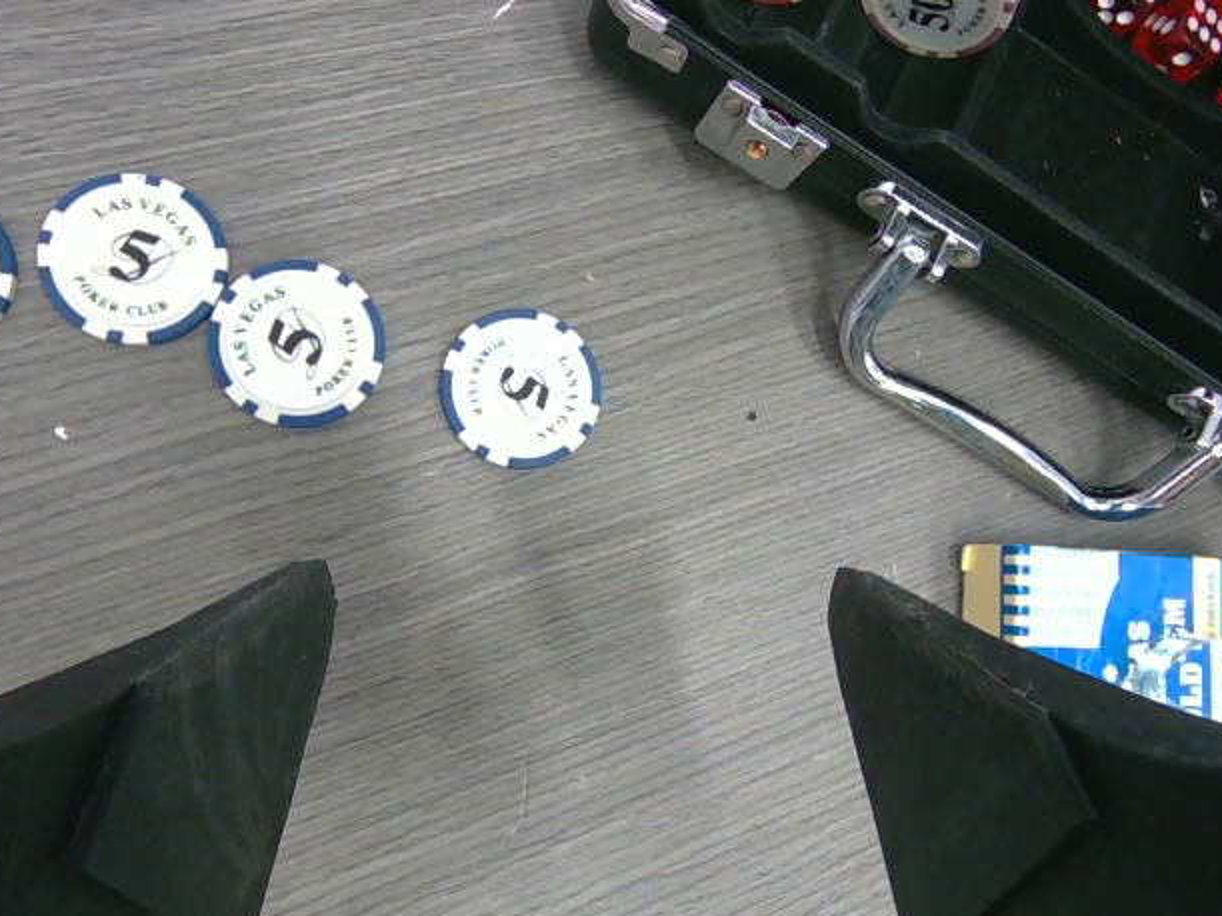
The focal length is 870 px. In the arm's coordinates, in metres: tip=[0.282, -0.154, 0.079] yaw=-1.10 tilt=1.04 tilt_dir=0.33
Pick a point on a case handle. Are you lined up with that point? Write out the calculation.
Case handle: at (921, 245)
Where the gripper would land if lowered straight down: (517, 596)
Offset right in the image ≈ 0.095 m
Offset up in the image ≈ 0.085 m
Image right, in the arm's axes = (cos(yaw), sin(yaw)) = (cos(-1.10), sin(-1.10)) = (0.454, -0.891)
Image up, in the arm's axes = (-sin(yaw), cos(yaw)) = (0.891, 0.454)
Move = offset right * image right + offset up * image up = 0.095 * (0.454, -0.891) + 0.085 * (0.891, 0.454) = (0.119, -0.046) m
New position = tip + move = (0.282, -0.154) + (0.119, -0.046) = (0.401, -0.200) m
Distance to move = sqrt(0.119^2 + (-0.046)^2) = 0.128 m
Lined up (within 0.02 m)? 0.128 >= 0.02, so no
